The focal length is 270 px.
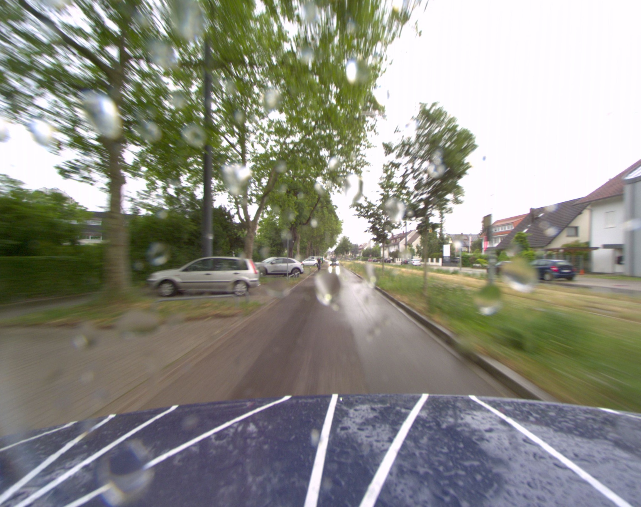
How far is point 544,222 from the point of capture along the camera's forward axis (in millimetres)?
33885

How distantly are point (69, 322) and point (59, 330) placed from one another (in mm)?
447

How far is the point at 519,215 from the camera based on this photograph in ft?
224

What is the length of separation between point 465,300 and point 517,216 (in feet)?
259

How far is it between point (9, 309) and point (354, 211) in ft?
45.6

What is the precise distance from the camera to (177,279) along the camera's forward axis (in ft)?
32.7

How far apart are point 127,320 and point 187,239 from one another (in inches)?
477

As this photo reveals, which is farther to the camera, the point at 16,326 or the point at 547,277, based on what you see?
the point at 547,277

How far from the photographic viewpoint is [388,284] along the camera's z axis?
12.7 metres

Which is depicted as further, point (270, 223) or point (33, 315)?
point (270, 223)

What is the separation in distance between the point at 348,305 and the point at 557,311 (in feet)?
20.9

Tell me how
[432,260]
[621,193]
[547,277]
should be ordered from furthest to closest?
[432,260], [621,193], [547,277]

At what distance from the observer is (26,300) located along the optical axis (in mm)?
8736

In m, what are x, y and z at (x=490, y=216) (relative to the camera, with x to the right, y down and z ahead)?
(4.75, -1.02, 7.18)

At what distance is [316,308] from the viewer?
8.87 meters

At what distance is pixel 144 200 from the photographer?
44.1 feet

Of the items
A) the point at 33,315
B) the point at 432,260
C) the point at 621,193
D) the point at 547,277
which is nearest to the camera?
the point at 33,315

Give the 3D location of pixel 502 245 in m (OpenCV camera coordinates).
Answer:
(27.11, -1.15, 38.04)

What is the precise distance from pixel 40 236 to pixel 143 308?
6143 millimetres

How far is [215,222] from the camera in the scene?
20.5 meters

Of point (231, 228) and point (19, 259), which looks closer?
point (19, 259)

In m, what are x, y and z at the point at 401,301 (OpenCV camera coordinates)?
(2.74, 1.61, 8.78)

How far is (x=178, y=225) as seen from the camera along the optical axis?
16.0m
